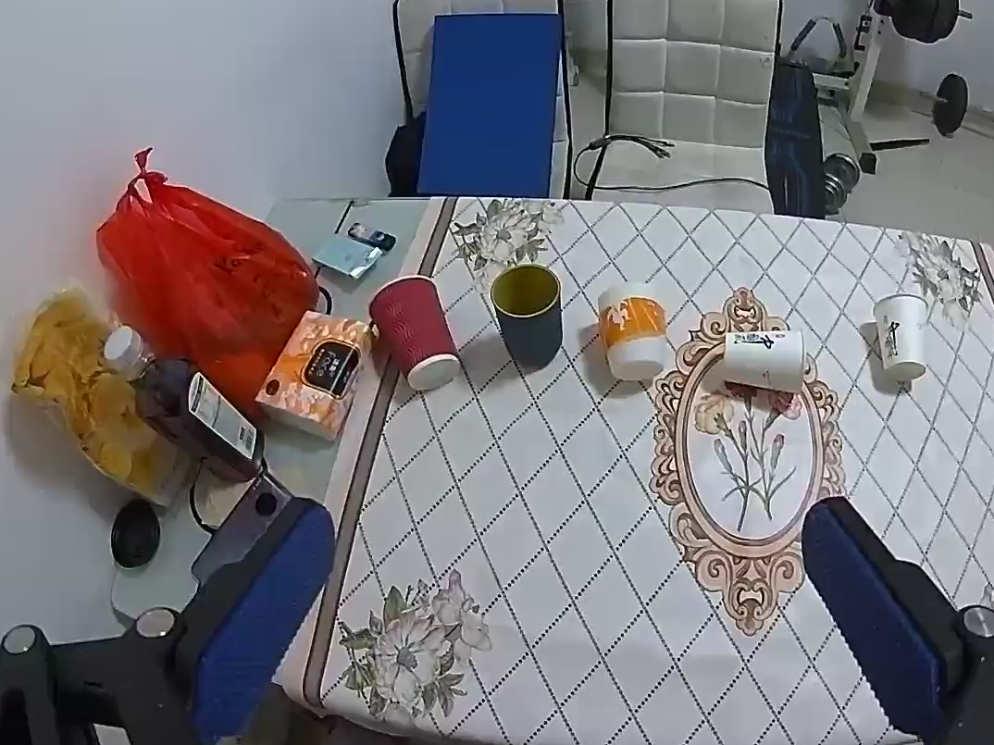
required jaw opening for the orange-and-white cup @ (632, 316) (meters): 0.070
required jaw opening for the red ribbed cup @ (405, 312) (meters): 0.076
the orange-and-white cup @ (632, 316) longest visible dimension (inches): 4.2
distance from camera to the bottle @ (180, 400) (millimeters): 464
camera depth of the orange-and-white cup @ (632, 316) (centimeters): 60.2
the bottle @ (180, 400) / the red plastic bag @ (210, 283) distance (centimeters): 15.9
